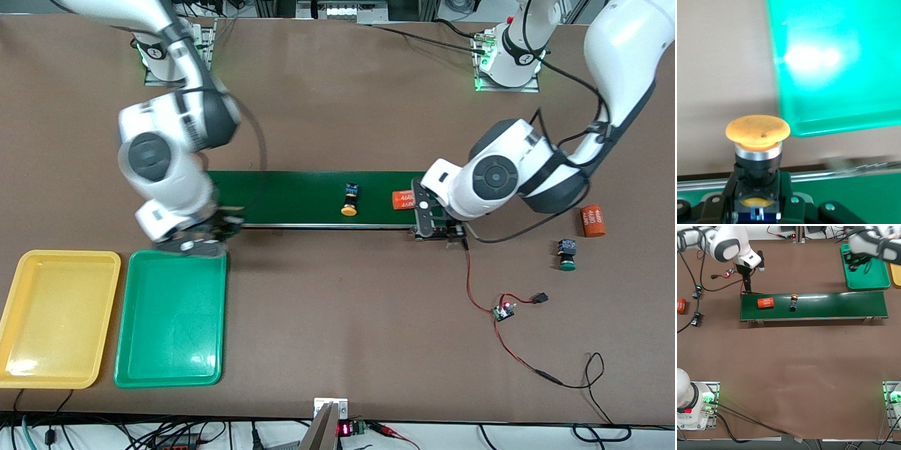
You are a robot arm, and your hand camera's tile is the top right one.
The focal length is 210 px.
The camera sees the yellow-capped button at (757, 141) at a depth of 11.8 cm.
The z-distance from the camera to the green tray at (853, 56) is 33.5 cm.
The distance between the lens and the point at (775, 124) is 13.6 cm.
